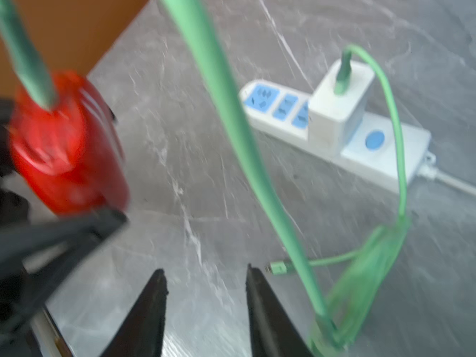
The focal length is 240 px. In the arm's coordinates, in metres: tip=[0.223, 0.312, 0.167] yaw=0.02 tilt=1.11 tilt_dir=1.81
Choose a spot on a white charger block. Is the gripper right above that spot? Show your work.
White charger block: at (340, 103)
Spot straight below the gripper: (275, 305)
Offset right in the picture ≈ 0.082 m
Offset up in the picture ≈ 0.118 m
Picture right, in the arm's axes = (cos(yaw), sin(yaw)) = (cos(0.02), sin(0.02)) = (1.000, 0.020)
Picture up, in the arm's axes = (-sin(yaw), cos(yaw)) = (-0.020, 1.000)
Move = offset right × picture right + offset up × picture up = 0.082 × (1.000, 0.020) + 0.118 × (-0.020, 1.000) = (0.080, 0.120) m
Target = tip + move = (0.223, 0.312) + (0.080, 0.120) = (0.303, 0.432) m
Length of the move = √(0.080² + 0.120²) = 0.144 m
Lined up (within 0.02 m)? 0.144 ≥ 0.02, so no
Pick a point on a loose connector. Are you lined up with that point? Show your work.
Loose connector: at (279, 267)
Spot straight below the gripper: (275, 305)
Offset right in the picture ≈ 0.008 m
Offset up in the picture ≈ 0.027 m
Picture right, in the arm's axes = (cos(yaw), sin(yaw)) = (cos(0.02), sin(0.02)) = (1.000, 0.020)
Picture up, in the arm's axes = (-sin(yaw), cos(yaw)) = (-0.020, 1.000)
Move = offset right × picture right + offset up × picture up = 0.008 × (1.000, 0.020) + 0.027 × (-0.020, 1.000) = (0.007, 0.027) m
Target = tip + move = (0.223, 0.312) + (0.007, 0.027) = (0.230, 0.339) m
Length of the move = √(0.007² + 0.027²) = 0.028 m
Lined up (within 0.02 m)? 0.028 ≥ 0.02, so no
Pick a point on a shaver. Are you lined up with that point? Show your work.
Shaver: at (68, 152)
Spot straight below the gripper: (275, 305)
Offset right in the picture ≈ -0.029 m
Offset up in the picture ≈ 0.032 m
Picture right, in the arm's axes = (cos(yaw), sin(yaw)) = (cos(0.02), sin(0.02)) = (1.000, 0.020)
Picture up, in the arm's axes = (-sin(yaw), cos(yaw)) = (-0.020, 1.000)
Move = offset right × picture right + offset up × picture up = -0.029 × (1.000, 0.020) + 0.032 × (-0.020, 1.000) = (-0.030, 0.031) m
Target = tip + move = (0.223, 0.312) + (-0.030, 0.031) = (0.193, 0.343) m
Length of the move = √((-0.030)² + 0.031²) = 0.043 m
Lined up (within 0.02 m)? 0.043 ≥ 0.02, so no
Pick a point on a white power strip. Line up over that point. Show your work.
White power strip: at (279, 107)
Spot straight below the gripper: (275, 305)
Offset right in the picture ≈ 0.037 m
Offset up in the picture ≈ 0.176 m
Picture right, in the arm's axes = (cos(yaw), sin(yaw)) = (cos(0.02), sin(0.02)) = (1.000, 0.020)
Picture up, in the arm's axes = (-sin(yaw), cos(yaw)) = (-0.020, 1.000)
Move = offset right × picture right + offset up × picture up = 0.037 × (1.000, 0.020) + 0.176 × (-0.020, 1.000) = (0.033, 0.177) m
Target = tip + move = (0.223, 0.312) + (0.033, 0.177) = (0.256, 0.489) m
Length of the move = √(0.033² + 0.177²) = 0.180 m
Lined up already (within 0.02 m)? 0.180 ≥ 0.02, so no
